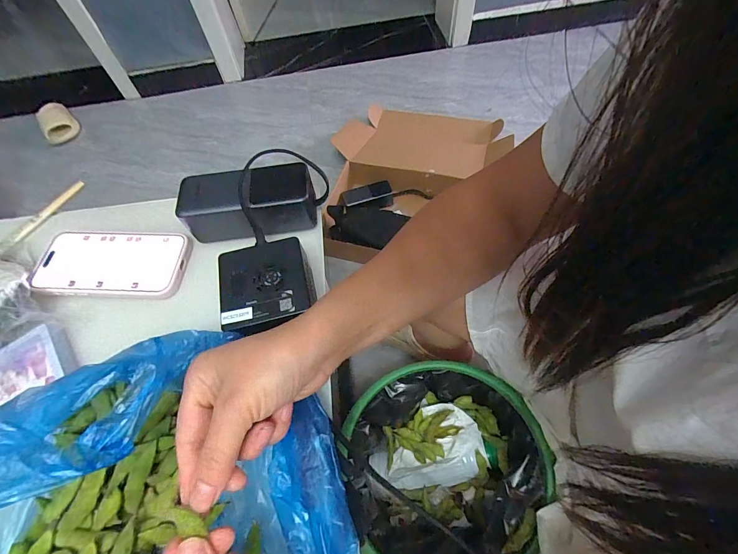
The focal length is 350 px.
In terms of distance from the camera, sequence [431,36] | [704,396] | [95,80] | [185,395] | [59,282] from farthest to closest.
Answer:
[431,36] > [95,80] > [59,282] > [185,395] > [704,396]

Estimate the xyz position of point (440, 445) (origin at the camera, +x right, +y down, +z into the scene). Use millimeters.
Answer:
(99, 233, 479)

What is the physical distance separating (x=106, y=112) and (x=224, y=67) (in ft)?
1.371

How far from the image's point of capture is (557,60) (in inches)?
44.16

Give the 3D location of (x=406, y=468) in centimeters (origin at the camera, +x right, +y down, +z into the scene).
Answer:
(5.2, 26.8, 48.5)

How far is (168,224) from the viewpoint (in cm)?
38.7

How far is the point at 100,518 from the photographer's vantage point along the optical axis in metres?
0.240

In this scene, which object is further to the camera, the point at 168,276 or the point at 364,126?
the point at 364,126

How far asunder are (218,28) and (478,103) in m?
0.842

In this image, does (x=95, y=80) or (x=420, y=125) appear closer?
(x=420, y=125)

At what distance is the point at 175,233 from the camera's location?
36.9 centimetres

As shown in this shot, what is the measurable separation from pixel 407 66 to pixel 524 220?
3.717ft

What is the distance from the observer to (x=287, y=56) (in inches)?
48.58

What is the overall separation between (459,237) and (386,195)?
631mm

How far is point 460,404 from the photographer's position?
495mm

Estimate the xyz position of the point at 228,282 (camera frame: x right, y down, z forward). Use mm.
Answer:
(-120, 5, 296)

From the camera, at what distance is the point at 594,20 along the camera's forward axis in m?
1.173

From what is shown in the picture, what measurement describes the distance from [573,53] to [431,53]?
458mm

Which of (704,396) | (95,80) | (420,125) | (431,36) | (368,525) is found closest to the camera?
(704,396)

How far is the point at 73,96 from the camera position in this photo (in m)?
1.254

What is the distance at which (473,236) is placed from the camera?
0.901 feet

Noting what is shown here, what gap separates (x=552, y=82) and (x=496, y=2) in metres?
0.407

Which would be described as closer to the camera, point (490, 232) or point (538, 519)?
point (490, 232)
